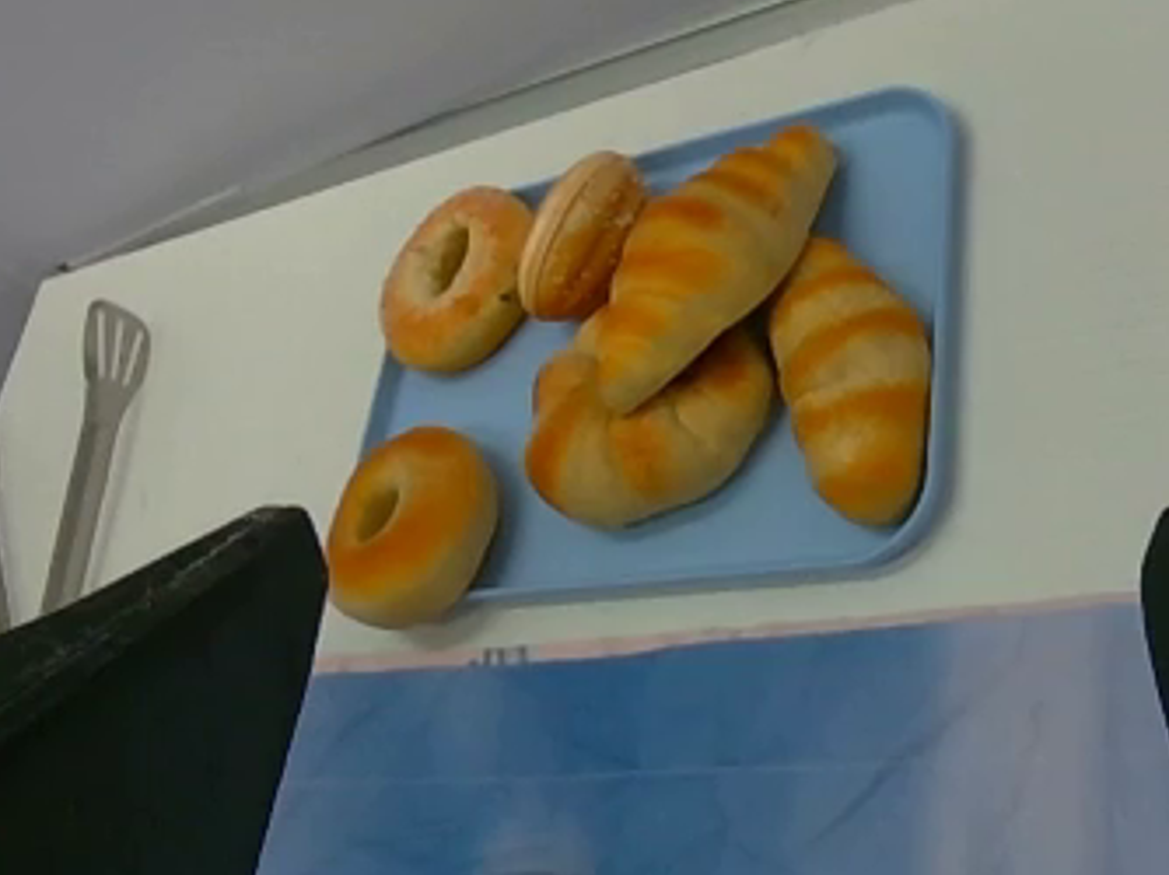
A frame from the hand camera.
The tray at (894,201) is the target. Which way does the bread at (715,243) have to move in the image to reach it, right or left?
right

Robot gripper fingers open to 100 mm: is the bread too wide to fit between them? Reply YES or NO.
NO

